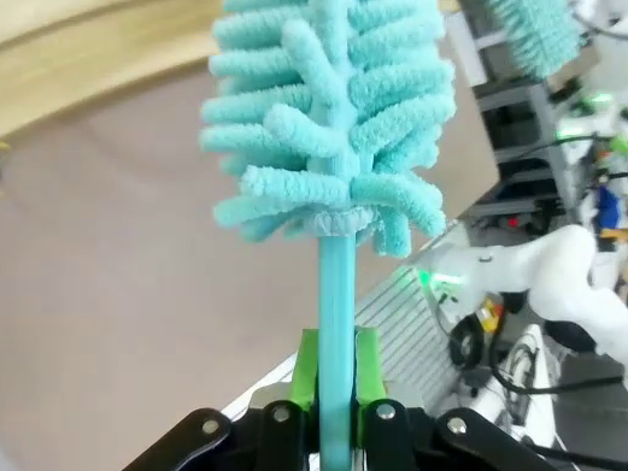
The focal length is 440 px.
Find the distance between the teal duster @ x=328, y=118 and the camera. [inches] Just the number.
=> 3.9
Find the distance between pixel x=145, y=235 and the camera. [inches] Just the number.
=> 21.8
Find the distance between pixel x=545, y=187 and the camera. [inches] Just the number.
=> 90.0
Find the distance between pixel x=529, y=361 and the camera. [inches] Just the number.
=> 48.4
